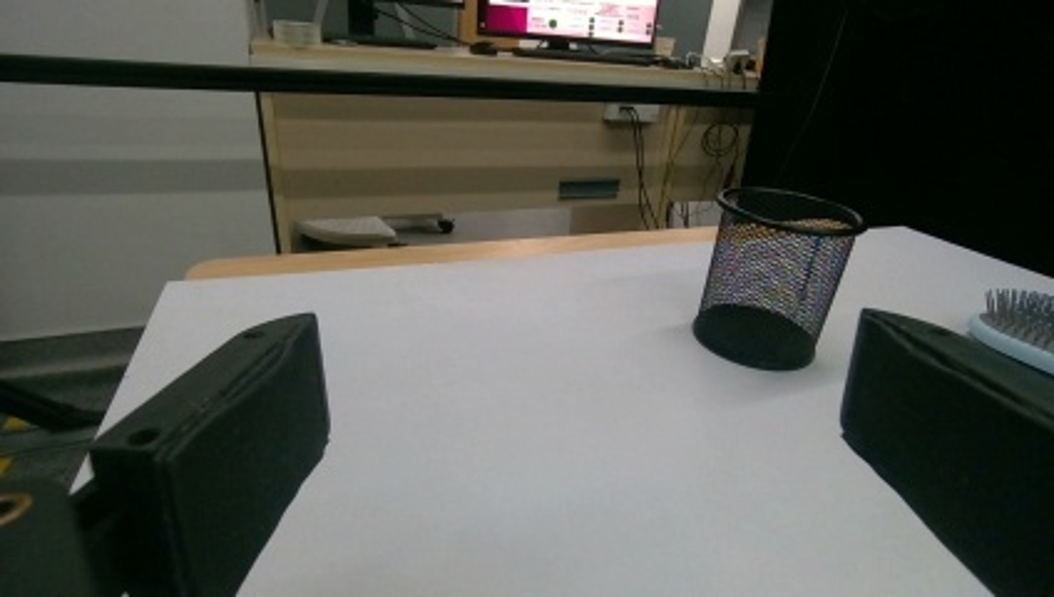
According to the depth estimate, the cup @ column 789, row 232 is 31 centimeters from the camera.
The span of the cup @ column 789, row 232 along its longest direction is 12 centimeters.
